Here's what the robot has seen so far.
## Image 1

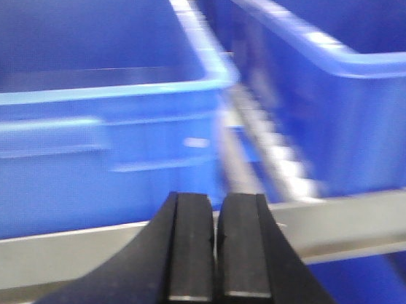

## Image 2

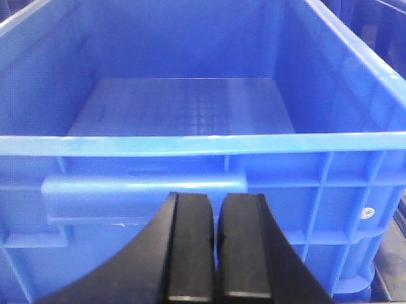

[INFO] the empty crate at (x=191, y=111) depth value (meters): 0.509
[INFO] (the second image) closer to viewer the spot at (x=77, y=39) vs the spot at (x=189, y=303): spot at (x=189, y=303)
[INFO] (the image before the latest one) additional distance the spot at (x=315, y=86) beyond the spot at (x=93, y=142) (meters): 0.059
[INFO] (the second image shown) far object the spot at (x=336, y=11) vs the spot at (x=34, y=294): spot at (x=336, y=11)
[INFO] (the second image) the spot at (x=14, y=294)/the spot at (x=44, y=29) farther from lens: spot at (x=44, y=29)
